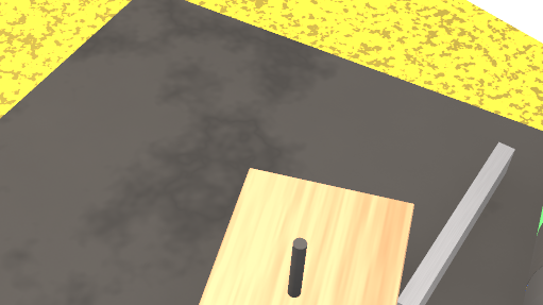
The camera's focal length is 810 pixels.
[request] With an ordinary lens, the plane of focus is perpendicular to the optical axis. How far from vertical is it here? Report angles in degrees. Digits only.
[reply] 46
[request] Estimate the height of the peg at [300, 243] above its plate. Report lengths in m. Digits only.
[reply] 0.030
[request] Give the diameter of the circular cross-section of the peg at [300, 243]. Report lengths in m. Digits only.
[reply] 0.005
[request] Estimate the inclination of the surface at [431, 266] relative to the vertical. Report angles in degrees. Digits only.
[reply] 90
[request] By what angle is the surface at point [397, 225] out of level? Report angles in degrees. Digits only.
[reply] 0
